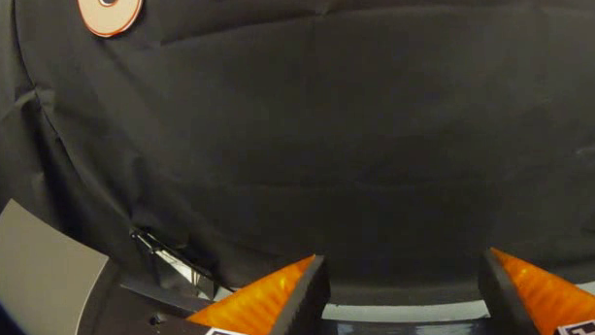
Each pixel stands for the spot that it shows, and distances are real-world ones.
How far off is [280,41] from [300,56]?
4.9cm

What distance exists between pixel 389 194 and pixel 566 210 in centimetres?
49.6

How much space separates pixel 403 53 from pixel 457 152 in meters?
0.26

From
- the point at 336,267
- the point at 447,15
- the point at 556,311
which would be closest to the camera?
the point at 556,311

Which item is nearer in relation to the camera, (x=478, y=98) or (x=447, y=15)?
(x=447, y=15)

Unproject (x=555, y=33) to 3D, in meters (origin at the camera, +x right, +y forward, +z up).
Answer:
(0.420, 0.345, 0.260)

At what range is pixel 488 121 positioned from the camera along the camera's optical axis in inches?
19.48

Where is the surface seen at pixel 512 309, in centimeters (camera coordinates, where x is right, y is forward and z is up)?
(7.0, 8.3, -6.4)

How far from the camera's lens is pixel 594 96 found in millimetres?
387

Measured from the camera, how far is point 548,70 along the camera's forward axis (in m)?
0.39

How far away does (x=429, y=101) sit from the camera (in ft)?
1.65

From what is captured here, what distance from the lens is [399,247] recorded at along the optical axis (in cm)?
79.0

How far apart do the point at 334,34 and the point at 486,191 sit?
0.50 metres

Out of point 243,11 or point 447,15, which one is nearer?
point 447,15

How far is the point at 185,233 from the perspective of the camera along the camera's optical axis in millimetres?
1021

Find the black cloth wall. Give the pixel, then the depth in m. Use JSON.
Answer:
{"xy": [403, 117], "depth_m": 0.536}

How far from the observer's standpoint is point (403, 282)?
92.0 cm

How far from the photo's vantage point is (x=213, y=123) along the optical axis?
0.66 metres
